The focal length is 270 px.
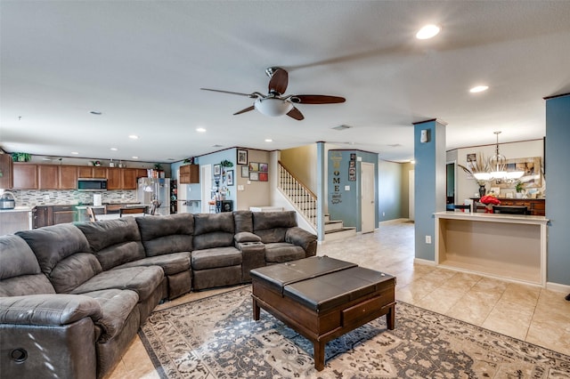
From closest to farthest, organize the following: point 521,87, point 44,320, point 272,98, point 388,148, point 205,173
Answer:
1. point 44,320
2. point 272,98
3. point 521,87
4. point 388,148
5. point 205,173

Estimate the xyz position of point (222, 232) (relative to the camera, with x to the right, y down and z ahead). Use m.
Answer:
(-0.94, 0.65, 3.98)

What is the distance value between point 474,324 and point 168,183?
9.73 meters

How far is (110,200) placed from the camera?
9.21 m

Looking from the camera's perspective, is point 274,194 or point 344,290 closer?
point 344,290

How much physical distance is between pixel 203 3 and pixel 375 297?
2.43 meters

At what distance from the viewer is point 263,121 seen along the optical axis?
436 cm

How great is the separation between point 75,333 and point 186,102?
2691 mm

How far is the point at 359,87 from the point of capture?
2924 mm

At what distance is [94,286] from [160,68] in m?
2.03

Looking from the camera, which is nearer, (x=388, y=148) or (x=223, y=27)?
(x=223, y=27)

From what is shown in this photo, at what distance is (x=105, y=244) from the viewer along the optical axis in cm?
295

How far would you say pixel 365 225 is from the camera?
7.78m

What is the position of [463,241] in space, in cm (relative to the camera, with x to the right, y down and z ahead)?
(291, 85, 433)

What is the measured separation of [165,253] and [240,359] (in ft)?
6.50

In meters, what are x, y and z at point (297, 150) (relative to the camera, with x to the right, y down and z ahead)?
(0.41, -1.22, 8.41)

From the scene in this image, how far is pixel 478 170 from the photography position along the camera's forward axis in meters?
5.72

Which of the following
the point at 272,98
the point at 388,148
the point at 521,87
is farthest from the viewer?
the point at 388,148

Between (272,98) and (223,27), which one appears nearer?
(223,27)

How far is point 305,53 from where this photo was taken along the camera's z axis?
217 cm

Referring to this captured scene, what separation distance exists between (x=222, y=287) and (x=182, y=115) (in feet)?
8.36

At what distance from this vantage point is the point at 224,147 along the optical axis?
704 cm

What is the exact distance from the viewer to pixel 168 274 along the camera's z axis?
3.02 metres
